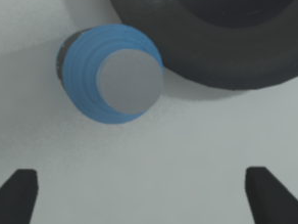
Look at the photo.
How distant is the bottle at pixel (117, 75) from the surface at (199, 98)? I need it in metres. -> Approximately 0.194 metres
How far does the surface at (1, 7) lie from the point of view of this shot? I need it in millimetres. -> Approximately 359 millimetres
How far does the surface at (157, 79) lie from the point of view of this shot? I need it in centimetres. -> Approximately 22.6 centimetres
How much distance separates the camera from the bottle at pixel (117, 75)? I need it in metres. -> Approximately 0.221 metres
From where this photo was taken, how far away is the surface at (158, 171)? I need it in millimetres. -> Approximately 407 millimetres
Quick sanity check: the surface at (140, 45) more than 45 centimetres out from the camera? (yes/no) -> No
